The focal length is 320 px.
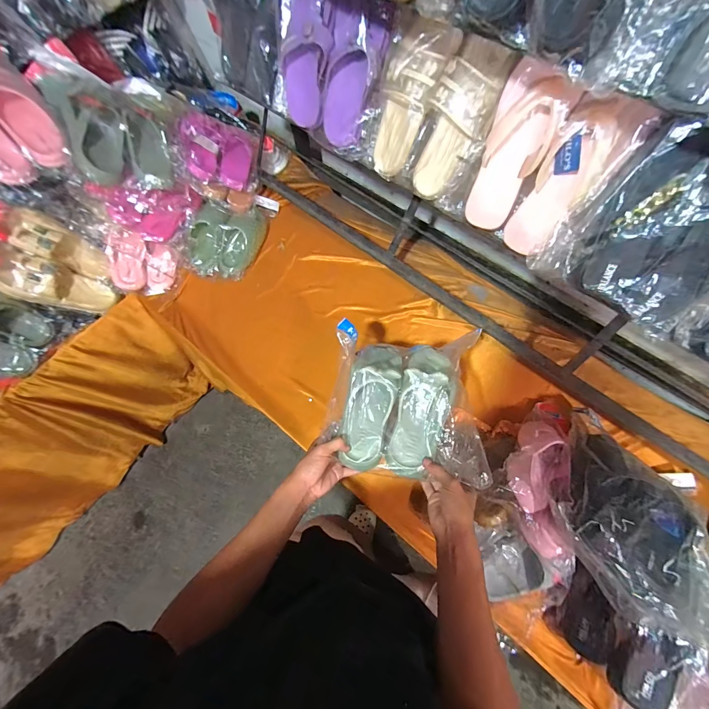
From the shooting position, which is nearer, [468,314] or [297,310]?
[468,314]

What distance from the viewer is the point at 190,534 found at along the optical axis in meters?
1.32

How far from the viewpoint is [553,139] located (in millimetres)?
432

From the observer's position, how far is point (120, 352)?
1015 millimetres

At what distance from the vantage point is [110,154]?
31.07 inches

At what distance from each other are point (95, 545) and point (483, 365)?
1.66 m

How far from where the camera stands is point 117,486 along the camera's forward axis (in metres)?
1.38

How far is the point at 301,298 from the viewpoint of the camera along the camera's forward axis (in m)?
0.93

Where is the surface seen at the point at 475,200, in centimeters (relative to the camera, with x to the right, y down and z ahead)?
(19.9, -25.5, 53.6)

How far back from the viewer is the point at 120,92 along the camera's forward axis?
82.6 centimetres

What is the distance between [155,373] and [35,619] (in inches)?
42.93

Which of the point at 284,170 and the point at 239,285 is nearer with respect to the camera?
the point at 239,285

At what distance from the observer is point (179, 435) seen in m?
1.47

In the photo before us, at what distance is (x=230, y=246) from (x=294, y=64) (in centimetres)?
48.0

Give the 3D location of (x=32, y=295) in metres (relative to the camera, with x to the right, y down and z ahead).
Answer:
(-0.775, -0.142, 0.780)

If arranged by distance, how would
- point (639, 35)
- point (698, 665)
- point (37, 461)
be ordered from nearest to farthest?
point (639, 35) → point (698, 665) → point (37, 461)

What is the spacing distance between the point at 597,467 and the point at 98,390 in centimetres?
134.3

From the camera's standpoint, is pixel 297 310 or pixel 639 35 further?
pixel 297 310

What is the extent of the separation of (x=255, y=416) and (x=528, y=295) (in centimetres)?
120.0

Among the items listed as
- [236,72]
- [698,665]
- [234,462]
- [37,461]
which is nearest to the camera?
[698,665]

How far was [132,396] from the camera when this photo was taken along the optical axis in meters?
1.18

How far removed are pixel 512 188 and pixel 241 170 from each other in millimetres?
788

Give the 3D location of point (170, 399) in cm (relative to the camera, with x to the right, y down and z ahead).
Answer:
(-77.0, 18.8, 135.5)
